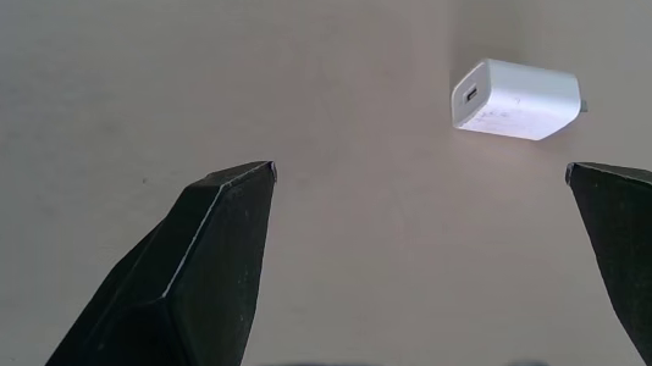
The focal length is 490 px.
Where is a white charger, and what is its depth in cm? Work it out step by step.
Position in the image: (503, 98)
Endpoints: (453, 91), (580, 109)
Apparent size = √((580 − 453)² + (109 − 91)²) = 128 px
Real size ≈ 6.0 cm
Distance from the camera = focal length × real size / apparent size = 490 × 6.0 / 128 = 23.0 cm
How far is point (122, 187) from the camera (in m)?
0.17
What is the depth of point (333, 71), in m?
0.23
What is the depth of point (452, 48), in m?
0.26
